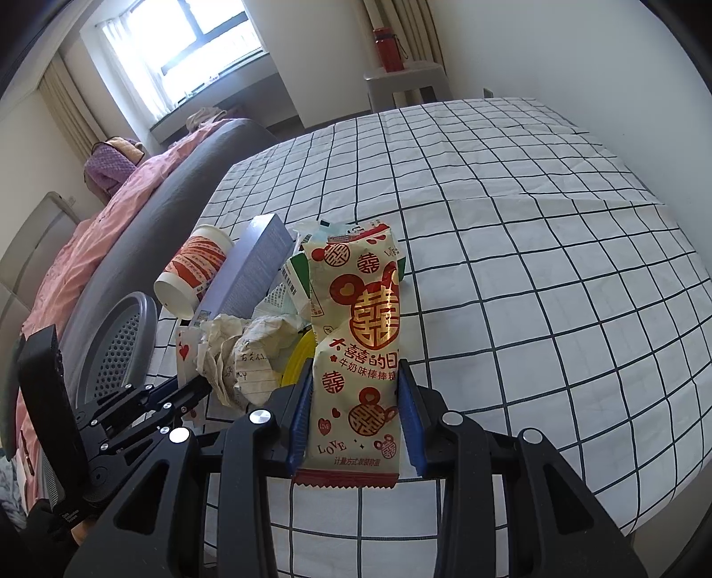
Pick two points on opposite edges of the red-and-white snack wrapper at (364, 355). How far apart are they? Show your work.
True size ≈ 3.3 cm
Edges: (315, 353), (398, 357)
Apparent size = sqrt((398 - 315)^2 + (357 - 353)^2) = 83 px
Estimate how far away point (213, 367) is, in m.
0.170
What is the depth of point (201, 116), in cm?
160.5
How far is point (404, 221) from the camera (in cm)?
25.3
